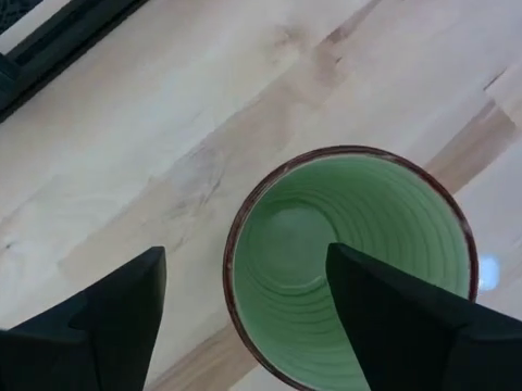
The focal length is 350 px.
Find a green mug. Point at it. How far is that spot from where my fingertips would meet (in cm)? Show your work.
Where the fingertips would meet: at (245, 260), depth: about 11.0 cm
Green mug: at (410, 234), depth: about 14.3 cm
Ahead = object depth - fingertip depth = 14.3 - 11.0 = 3.3 cm
Right of the fingertips: about 7.1 cm
Down from the fingertips: about -0.5 cm
Straight-line distance = sqrt(ahead^2 + right^2 + down^2) = sqrt(3.3^2 + 7.1^2 + (-0.5)^2) = 7.8 cm
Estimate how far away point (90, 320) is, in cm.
6.1
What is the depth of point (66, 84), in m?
0.232
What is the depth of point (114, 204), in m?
0.229
